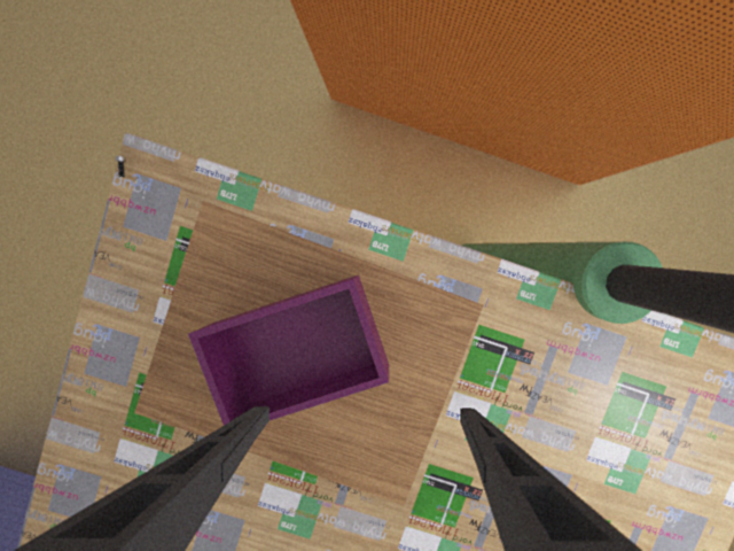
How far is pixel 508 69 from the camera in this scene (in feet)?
2.073

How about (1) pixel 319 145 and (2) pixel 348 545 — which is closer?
(2) pixel 348 545

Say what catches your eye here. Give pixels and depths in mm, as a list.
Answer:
- bolt (120, 165): 403 mm
- bin (293, 352): 410 mm

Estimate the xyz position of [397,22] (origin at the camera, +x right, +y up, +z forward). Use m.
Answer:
(0.056, 0.444, 0.620)

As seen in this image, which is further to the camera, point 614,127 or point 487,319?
point 614,127

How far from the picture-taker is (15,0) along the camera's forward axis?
3.857ft

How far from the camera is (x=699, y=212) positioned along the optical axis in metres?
1.073

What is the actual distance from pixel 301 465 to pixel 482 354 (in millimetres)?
250

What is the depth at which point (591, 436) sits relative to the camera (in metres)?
0.398

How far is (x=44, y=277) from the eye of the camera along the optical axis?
124.9 cm

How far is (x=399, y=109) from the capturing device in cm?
100.9

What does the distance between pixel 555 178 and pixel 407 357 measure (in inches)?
38.66

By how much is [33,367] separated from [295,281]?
1.385 m

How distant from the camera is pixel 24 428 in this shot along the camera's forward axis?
130.2cm

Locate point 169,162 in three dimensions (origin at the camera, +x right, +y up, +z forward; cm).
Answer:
(-21.4, 12.3, 40.6)

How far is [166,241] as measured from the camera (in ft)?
1.357

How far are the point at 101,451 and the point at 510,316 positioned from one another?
50.3cm
